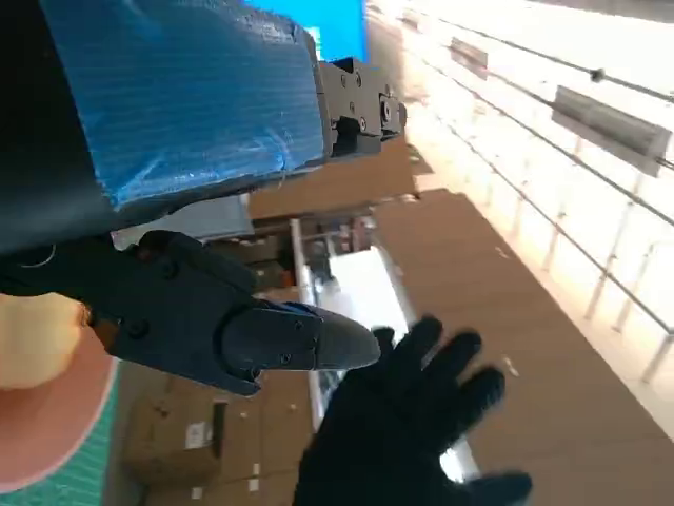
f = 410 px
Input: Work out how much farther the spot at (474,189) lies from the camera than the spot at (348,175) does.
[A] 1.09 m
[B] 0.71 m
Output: A
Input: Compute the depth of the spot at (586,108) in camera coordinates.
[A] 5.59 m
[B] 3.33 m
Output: B
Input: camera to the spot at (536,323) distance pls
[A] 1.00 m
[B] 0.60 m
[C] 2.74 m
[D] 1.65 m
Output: C
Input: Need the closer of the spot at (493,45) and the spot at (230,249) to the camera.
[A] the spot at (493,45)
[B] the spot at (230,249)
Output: B
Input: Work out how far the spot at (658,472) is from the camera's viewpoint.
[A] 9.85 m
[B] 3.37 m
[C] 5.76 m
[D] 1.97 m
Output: D
